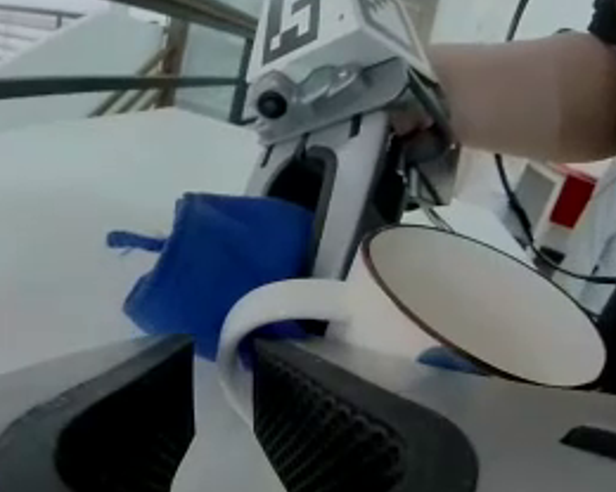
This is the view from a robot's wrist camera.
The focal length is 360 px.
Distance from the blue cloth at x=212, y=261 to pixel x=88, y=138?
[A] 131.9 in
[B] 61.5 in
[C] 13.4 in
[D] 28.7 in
[C] 13.4 in
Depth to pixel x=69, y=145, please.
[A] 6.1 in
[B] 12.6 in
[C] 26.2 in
[B] 12.6 in
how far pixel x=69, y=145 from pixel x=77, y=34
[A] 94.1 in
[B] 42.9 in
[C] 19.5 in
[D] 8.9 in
[A] 94.1 in
